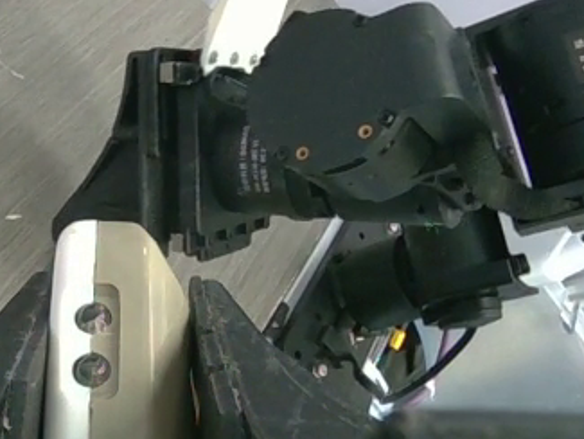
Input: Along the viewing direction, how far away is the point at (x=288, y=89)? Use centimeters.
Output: Close to 26.7 centimeters.
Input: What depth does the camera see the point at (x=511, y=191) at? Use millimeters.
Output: Close to 306 millimeters.
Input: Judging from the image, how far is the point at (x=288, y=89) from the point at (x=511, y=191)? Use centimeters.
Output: About 9.5 centimeters, straight-line.
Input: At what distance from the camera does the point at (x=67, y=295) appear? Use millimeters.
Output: About 111 millimeters.
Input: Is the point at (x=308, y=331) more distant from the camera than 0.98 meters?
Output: No.
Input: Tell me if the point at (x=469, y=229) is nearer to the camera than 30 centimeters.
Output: No.
